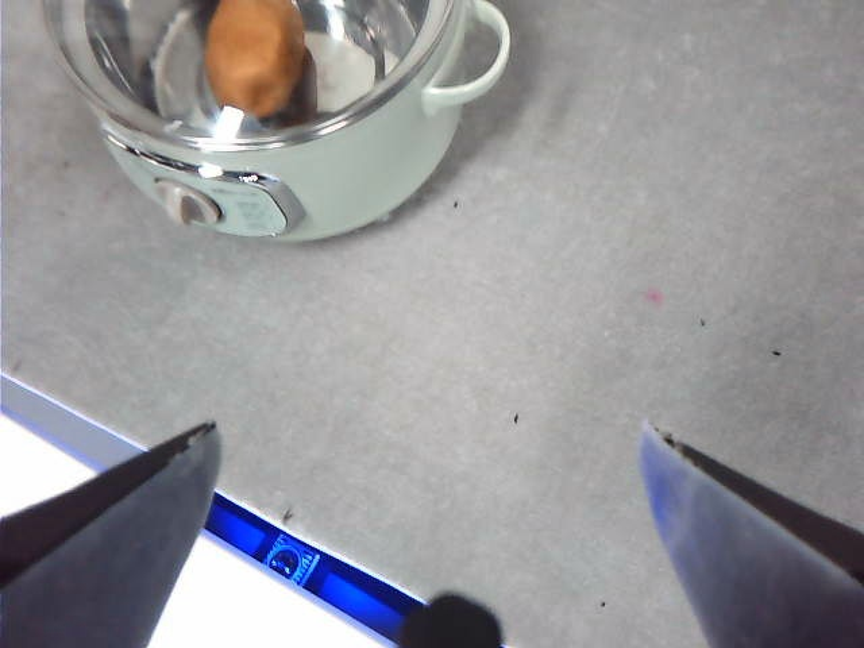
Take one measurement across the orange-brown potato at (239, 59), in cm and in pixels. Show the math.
Actual span ≈ 6.0 cm
Opposite edges: (205, 59), (303, 59)
Span in pixels = 303 - 205 = 98 px
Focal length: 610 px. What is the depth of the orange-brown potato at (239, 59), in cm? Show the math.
Distance from the camera = focal length * actual span / span in pixels = 610 * 6.0 / 98 = 37.3 cm
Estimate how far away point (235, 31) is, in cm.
37.1
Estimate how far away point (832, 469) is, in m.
0.404
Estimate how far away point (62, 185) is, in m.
0.464
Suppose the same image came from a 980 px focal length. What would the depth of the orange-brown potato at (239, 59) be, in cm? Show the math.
Distance from the camera = focal length * actual span / span in pixels = 980 * 6.0 / 98 = 60.0 cm
